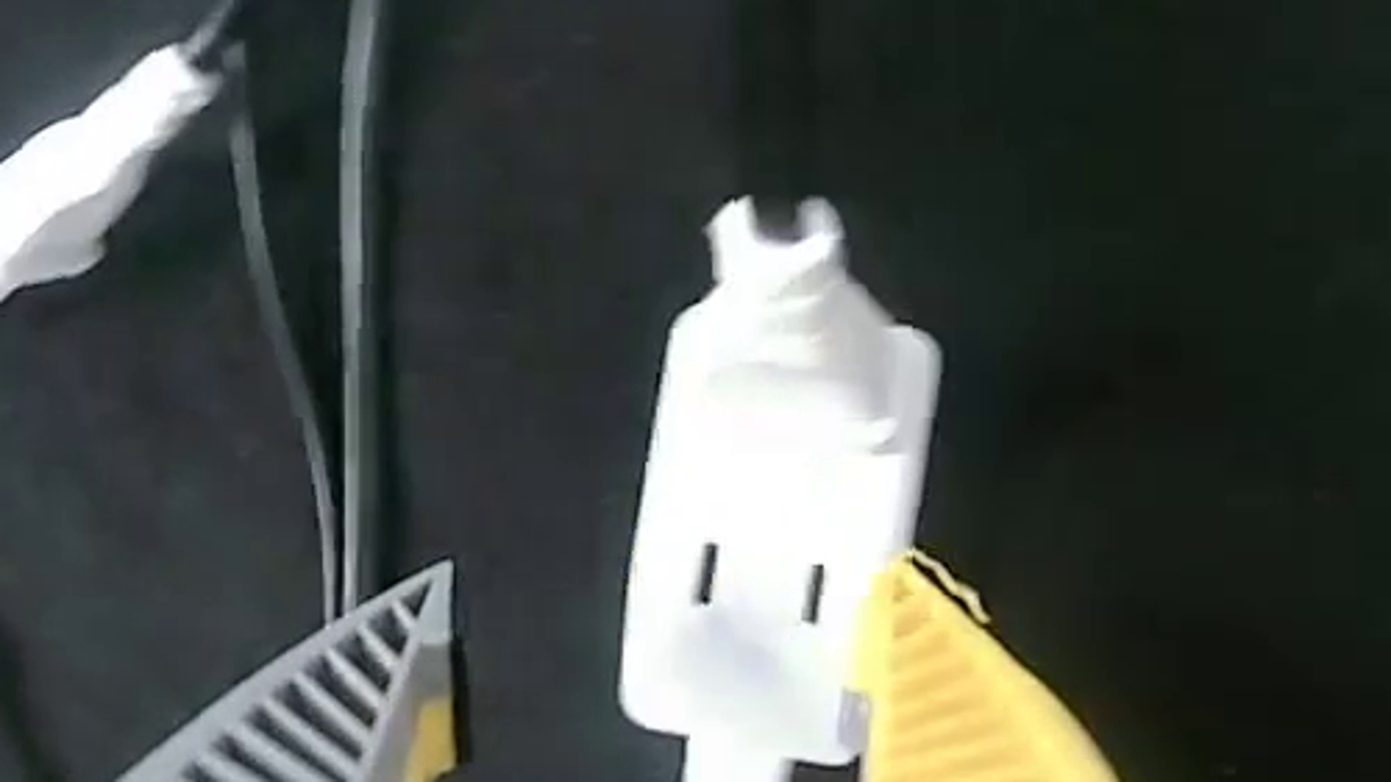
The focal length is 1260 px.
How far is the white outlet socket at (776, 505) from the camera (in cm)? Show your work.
Real size ≈ 3.2 cm
Edge pixels: (644, 482), (913, 529)
Size in the image = sqrt((913 - 644)^2 + (529 - 482)^2) = 273 px
Distance from the camera = focal length * real size / size in the image = 1260 * 3.2 / 273 = 14.8 cm
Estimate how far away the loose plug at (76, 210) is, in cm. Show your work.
Real size ≈ 1.8 cm
Edge pixels: (29, 139), (103, 250)
Size in the image = sqrt((103 - 29)^2 + (250 - 139)^2) = 133 px
Distance from the camera = focal length * real size / size in the image = 1260 * 1.8 / 133 = 17.1 cm
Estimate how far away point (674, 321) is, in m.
0.17
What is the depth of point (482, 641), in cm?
16.7
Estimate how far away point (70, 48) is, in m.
0.19
